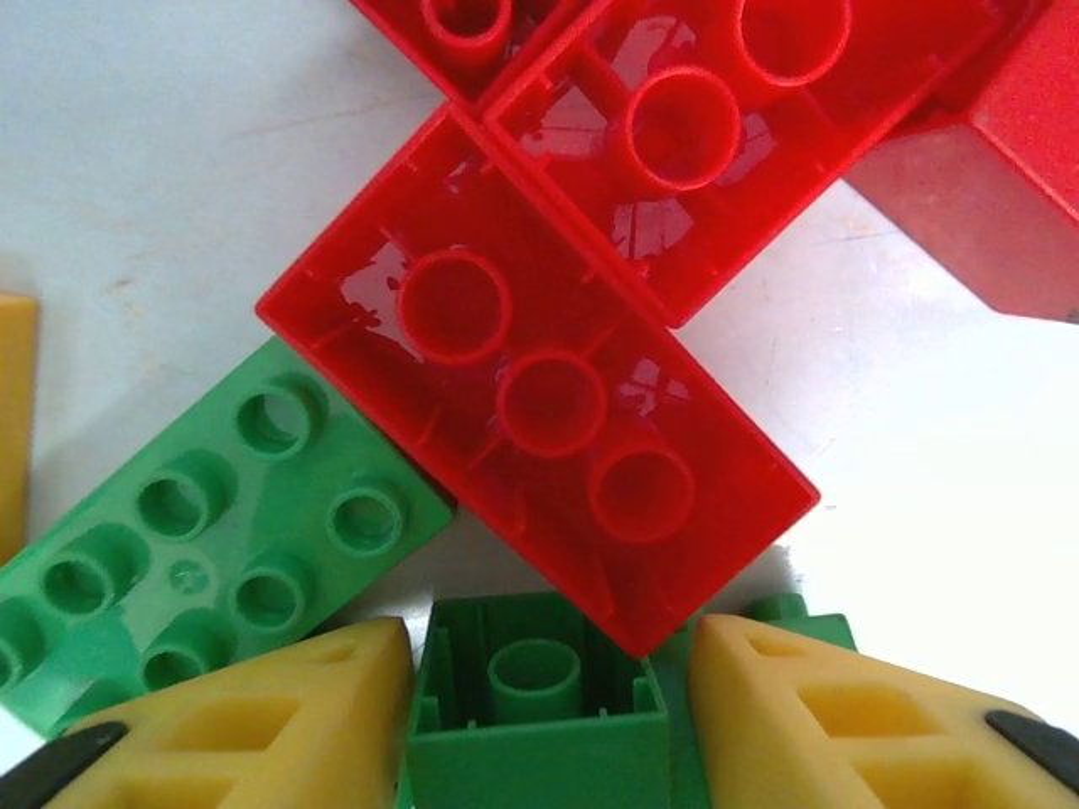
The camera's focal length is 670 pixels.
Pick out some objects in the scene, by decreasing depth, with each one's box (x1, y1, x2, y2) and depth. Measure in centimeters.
1. yellow toy block: [0, 293, 37, 565], 9.0 cm
2. green toy brick: [406, 593, 671, 809], 8.3 cm
3. green toy brick: [0, 339, 452, 737], 8.2 cm
4. red toy brick: [260, 106, 818, 656], 7.7 cm
5. red toy brick: [486, 0, 1000, 325], 7.5 cm
6. red toy brick: [850, 0, 1079, 320], 7.3 cm
7. red toy brick: [351, 0, 587, 106], 7.0 cm
8. red toy brick: [897, 0, 1052, 135], 6.9 cm

